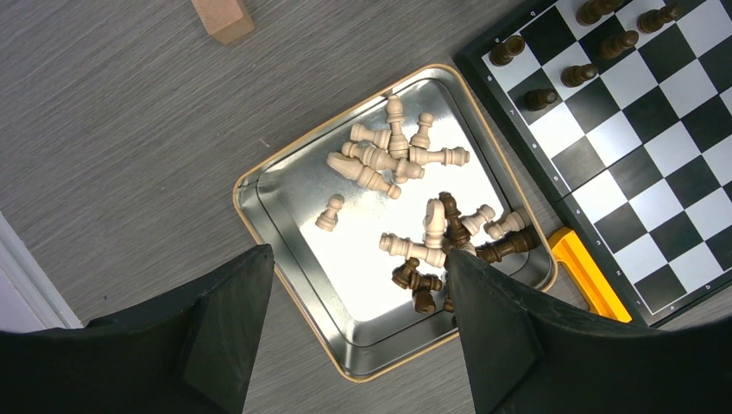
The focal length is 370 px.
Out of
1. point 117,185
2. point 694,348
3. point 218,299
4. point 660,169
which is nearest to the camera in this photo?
point 694,348

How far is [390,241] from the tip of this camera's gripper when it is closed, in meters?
0.164

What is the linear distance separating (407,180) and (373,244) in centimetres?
6.2

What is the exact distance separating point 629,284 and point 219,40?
0.387 meters

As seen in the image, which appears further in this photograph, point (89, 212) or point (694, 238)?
point (89, 212)

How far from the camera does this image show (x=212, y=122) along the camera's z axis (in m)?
0.316

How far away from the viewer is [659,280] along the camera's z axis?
11.99 inches

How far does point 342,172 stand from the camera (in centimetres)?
29.8

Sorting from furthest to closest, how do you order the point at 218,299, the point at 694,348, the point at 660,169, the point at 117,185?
1. the point at 117,185
2. the point at 660,169
3. the point at 218,299
4. the point at 694,348

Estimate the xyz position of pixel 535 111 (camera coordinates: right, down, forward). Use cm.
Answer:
(13.2, -7.5, 28.9)

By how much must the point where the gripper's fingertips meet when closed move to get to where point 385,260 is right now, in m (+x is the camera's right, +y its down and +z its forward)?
(0.020, 0.027, 0.176)

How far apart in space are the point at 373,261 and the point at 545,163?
162 mm

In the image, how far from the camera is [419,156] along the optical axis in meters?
0.292

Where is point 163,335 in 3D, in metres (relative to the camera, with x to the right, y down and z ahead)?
(-0.039, 0.024, 0.071)

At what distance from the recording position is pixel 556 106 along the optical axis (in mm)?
287

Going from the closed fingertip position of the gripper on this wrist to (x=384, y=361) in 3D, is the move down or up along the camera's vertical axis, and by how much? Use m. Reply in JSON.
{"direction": "down", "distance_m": 0.105}

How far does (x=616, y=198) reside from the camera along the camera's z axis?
0.296 metres

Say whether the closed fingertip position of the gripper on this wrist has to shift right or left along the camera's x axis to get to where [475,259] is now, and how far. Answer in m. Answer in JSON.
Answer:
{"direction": "right", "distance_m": 0.040}

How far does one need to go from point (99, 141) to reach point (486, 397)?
36.2 centimetres

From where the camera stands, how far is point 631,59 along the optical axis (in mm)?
279

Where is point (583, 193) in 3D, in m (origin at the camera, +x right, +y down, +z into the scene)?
(0.174, -0.012, 0.296)

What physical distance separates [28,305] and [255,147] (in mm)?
270

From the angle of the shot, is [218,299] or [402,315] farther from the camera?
[402,315]

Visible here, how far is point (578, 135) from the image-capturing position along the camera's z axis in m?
0.290

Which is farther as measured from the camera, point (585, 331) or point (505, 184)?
point (505, 184)

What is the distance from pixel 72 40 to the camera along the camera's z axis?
31.1 cm

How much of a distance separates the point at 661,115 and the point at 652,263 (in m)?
0.119
